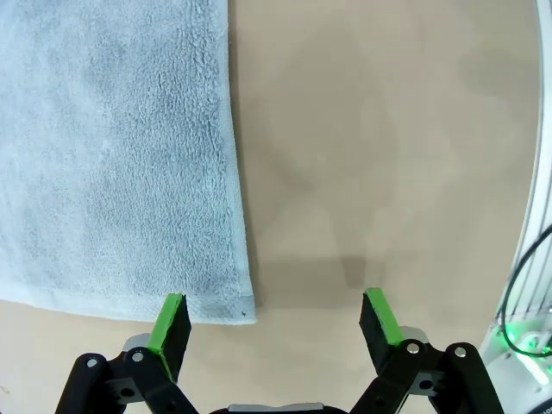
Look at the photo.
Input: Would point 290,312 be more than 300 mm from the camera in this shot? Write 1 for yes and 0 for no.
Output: 0
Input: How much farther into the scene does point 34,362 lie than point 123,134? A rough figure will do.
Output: 70 mm more distance.
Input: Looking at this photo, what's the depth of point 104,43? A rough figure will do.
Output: It's 120 mm away.
